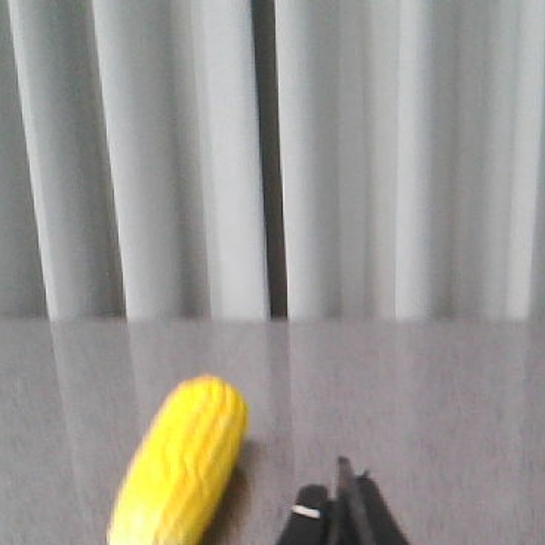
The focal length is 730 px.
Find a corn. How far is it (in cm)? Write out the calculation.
Position in the image: (185, 458)
Endpoints: (128, 475), (214, 512)
Size in pixels = sqrt((214 - 128)^2 + (512 - 475)^2) = 94 px
Real size: about 4.5 cm
Distance from the camera = focal length * real size / size in pixels = 730 * 4.5 / 94 = 34.9 cm
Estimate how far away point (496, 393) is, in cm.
55.1
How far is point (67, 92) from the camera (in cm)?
72.9
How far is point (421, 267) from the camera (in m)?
0.730
